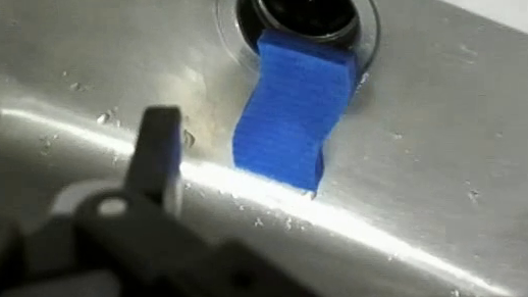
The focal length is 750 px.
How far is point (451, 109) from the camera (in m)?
0.528
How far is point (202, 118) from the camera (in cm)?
59.0
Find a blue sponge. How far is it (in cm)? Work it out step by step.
Pixel: (303, 91)
Edge pixels: (250, 98), (336, 123)
Size in the image = √((336 − 250)² + (123 − 98)²) = 90 px
Real size ≈ 6.5 cm
Distance from the camera = focal length × real size ÷ size in the image = 750 × 6.5 ÷ 90 = 54.2 cm
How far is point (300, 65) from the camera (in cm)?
52.3
